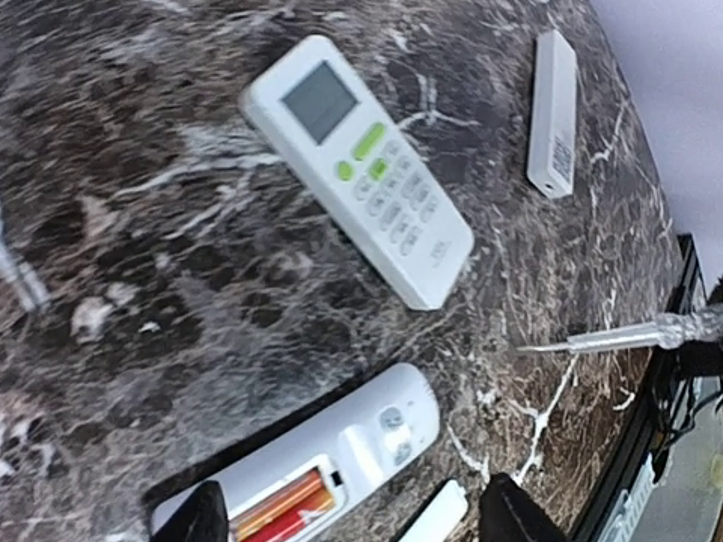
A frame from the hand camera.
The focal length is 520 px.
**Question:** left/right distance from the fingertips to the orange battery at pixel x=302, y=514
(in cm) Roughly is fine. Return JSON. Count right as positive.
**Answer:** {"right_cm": -2}

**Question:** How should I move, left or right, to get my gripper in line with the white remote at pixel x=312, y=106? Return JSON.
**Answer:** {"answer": "left"}

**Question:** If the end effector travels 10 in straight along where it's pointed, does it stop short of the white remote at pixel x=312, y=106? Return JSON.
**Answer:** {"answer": false}

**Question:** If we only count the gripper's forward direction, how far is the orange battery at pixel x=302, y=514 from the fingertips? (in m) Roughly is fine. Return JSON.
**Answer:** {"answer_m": 0.06}

